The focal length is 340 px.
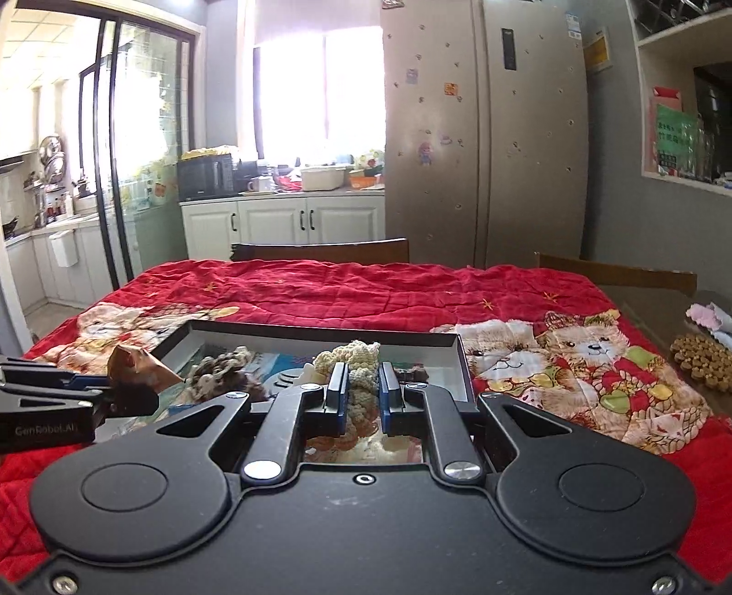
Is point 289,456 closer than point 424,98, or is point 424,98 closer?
point 289,456

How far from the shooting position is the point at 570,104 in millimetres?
1120

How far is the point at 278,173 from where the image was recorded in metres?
2.092

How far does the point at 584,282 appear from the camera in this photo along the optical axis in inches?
21.56

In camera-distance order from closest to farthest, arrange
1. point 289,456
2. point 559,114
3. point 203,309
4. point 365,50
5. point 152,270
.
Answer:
point 289,456, point 203,309, point 152,270, point 559,114, point 365,50

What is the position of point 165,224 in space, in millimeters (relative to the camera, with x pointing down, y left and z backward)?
(-438, 1376, -2060)

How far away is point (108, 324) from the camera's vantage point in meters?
0.446

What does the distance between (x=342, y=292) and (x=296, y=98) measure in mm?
2096

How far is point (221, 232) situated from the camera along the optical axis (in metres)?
2.012

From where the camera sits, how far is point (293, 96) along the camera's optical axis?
2.095 m

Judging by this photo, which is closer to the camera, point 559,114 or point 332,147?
point 559,114

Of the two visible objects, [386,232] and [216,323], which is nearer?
[216,323]

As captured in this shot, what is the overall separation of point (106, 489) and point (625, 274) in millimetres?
901

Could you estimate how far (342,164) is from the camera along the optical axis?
2044 millimetres

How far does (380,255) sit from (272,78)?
2029mm

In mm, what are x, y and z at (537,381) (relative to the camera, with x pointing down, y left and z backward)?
(97, -180, -312)

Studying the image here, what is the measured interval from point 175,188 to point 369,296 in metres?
2.172

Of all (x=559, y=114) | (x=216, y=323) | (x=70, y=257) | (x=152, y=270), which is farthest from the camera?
(x=70, y=257)

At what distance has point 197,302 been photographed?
1.720ft

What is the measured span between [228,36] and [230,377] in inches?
104.17

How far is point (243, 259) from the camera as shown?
86.1cm

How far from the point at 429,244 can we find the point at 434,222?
99mm

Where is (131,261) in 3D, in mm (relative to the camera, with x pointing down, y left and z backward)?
(-166, 1479, -1811)
